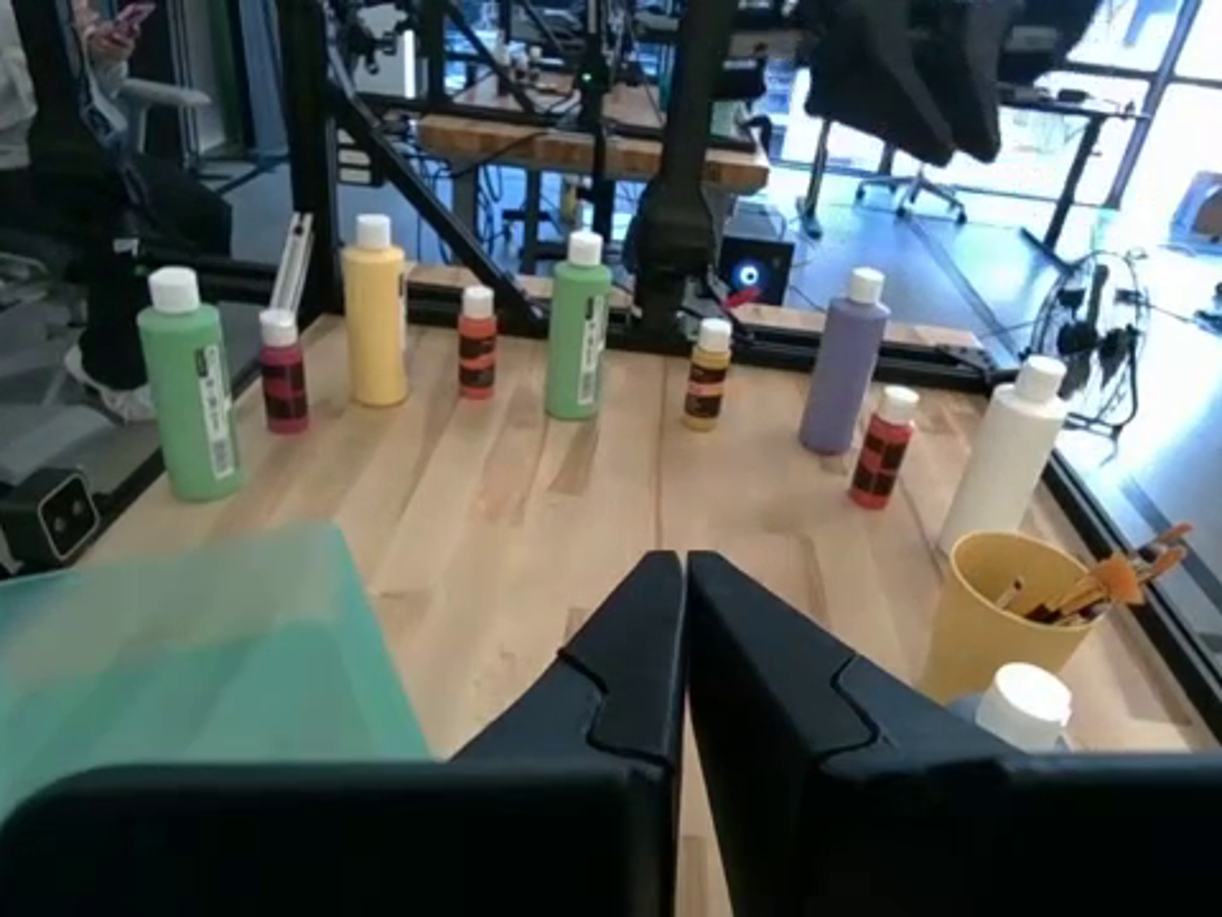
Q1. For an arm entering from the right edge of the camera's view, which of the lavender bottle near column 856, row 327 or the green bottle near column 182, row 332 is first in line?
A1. the lavender bottle

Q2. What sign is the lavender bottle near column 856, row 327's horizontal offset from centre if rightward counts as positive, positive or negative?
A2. positive

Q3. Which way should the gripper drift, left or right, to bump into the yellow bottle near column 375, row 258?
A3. left

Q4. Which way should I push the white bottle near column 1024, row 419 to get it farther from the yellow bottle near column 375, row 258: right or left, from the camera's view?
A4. right

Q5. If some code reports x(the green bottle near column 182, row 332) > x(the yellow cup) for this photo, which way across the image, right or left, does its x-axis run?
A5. left

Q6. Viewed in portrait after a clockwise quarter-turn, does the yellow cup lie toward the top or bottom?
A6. bottom

